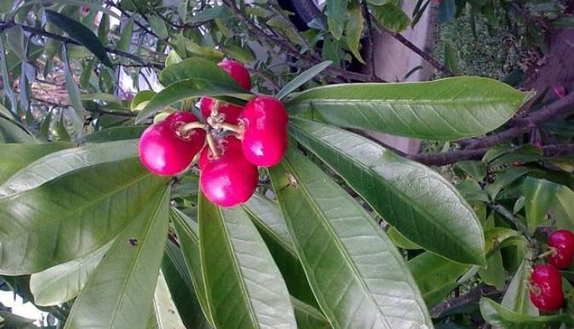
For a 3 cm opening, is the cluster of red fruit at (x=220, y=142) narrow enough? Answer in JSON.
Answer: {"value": false}
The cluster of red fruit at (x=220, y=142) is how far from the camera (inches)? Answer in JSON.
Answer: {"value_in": 11.4}
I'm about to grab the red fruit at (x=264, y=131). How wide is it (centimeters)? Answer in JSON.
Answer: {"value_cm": 1.4}
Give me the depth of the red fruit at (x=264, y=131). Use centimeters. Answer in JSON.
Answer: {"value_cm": 27.5}
